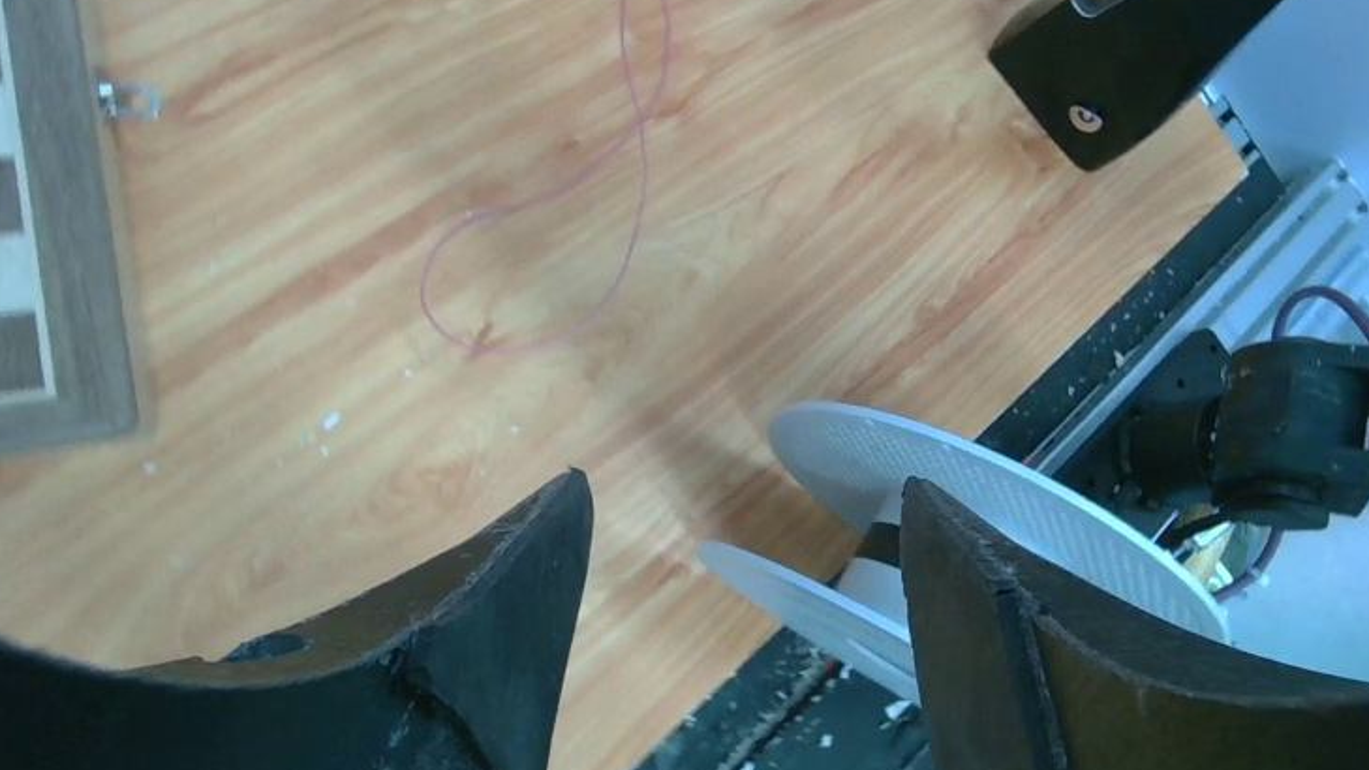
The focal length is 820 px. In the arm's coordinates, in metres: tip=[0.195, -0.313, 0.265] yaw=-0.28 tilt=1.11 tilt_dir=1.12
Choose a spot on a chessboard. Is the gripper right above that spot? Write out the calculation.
Chessboard: pixel (36, 354)
Where the gripper would land: (569, 534)
Offset right in the image ≈ -0.206 m
Offset up in the image ≈ 0.061 m
Image right, in the arm's axes = (cos(yaw), sin(yaw)) = (cos(-0.28), sin(-0.28)) = (0.961, -0.276)
Image up, in the arm's axes = (-sin(yaw), cos(yaw)) = (0.276, 0.961)
Move = offset right × image right + offset up × image up = -0.206 × (0.961, -0.276) + 0.061 × (0.276, 0.961) = (-0.181, 0.115) m
Goal = tip + move = (0.195, -0.313) + (-0.181, 0.115) = (0.014, -0.198) m
Length of the move = √((-0.181)² + 0.115²) = 0.214 m
Lined up (within 0.02 m)? 0.214 ≥ 0.02, so no
